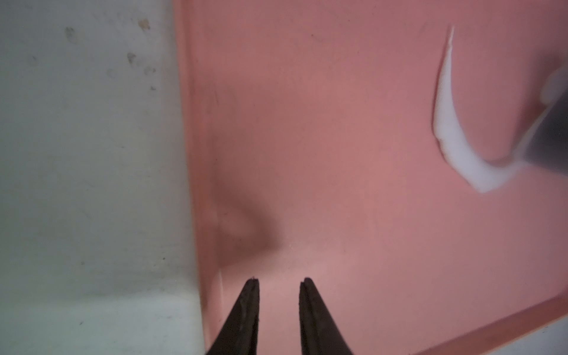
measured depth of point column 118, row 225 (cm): 9.6
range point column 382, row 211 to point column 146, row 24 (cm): 15.6
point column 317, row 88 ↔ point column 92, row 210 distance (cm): 12.3
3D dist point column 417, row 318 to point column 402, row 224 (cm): 7.9
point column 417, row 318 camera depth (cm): 15.5
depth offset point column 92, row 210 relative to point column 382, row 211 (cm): -3.8
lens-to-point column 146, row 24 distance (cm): 8.6
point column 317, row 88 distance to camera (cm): 10.7
